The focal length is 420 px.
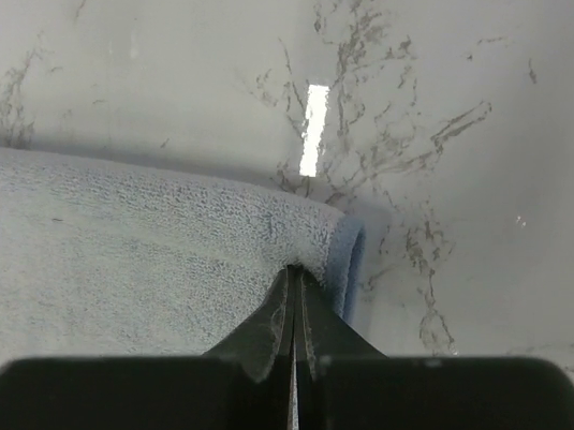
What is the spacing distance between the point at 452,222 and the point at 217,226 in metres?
0.081

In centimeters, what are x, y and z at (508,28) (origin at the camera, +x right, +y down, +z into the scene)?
(5.9, -5.0, 11.1)

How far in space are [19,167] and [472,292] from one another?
191mm

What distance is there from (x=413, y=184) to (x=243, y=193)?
0.058 metres

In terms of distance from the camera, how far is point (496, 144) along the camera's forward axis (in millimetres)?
120

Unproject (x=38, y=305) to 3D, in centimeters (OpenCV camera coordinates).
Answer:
(-12.4, 4.5, 21.0)

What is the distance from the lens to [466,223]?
0.130 m

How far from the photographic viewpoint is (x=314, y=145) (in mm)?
143

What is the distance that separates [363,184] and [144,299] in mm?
107

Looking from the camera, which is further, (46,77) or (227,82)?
(46,77)

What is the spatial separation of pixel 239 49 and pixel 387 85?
0.172 ft

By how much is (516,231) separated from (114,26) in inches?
6.34

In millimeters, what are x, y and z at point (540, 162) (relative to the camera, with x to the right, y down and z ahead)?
(72, -15, 116)

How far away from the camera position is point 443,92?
0.400 ft

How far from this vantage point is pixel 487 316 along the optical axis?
0.135 metres

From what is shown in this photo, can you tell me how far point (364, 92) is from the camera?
0.131m

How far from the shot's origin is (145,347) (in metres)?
0.190

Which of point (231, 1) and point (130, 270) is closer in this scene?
point (231, 1)

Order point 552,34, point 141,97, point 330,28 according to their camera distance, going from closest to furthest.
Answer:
point 552,34 < point 330,28 < point 141,97

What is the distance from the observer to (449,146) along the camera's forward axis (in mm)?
126

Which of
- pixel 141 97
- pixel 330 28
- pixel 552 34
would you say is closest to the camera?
pixel 552 34

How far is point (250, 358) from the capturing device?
7.6 centimetres

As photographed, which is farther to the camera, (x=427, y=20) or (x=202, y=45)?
(x=202, y=45)
